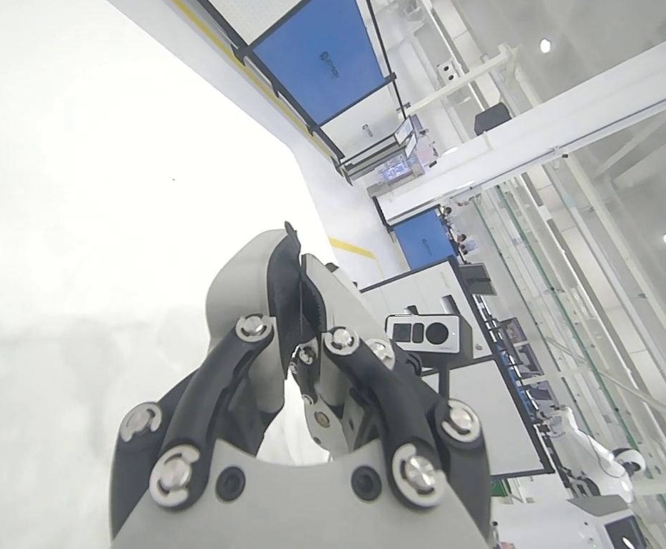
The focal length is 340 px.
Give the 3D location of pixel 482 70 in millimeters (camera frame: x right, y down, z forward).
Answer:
(2020, -2806, 4425)

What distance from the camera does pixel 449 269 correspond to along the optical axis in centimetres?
108.5

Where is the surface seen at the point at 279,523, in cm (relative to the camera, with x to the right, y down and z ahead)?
(-1.1, 4.7, 6.3)

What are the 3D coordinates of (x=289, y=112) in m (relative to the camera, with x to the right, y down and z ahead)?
(-0.413, -1.549, 2.922)

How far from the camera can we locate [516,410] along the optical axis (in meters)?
1.031

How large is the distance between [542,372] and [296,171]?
18.673ft

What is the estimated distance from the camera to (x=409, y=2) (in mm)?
4924

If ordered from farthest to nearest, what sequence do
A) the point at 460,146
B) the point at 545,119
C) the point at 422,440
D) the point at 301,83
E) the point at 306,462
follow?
the point at 460,146
the point at 545,119
the point at 301,83
the point at 306,462
the point at 422,440

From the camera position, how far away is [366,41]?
244.2 centimetres

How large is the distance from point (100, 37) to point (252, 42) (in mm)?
2418

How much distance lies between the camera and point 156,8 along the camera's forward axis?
146.4 centimetres

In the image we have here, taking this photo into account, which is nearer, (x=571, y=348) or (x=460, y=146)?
(x=460, y=146)

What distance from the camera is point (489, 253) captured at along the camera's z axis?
5381 millimetres

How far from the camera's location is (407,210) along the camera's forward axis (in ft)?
14.445

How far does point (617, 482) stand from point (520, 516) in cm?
68.1

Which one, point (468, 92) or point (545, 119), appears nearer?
point (545, 119)

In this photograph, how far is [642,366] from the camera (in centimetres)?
478.6

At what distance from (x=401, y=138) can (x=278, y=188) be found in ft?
11.018

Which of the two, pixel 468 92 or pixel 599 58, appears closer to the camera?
pixel 599 58

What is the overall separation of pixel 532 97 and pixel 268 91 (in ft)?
12.506

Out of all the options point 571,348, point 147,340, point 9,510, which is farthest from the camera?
point 571,348

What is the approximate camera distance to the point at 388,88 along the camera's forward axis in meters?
3.002

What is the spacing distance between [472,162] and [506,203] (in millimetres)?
1701
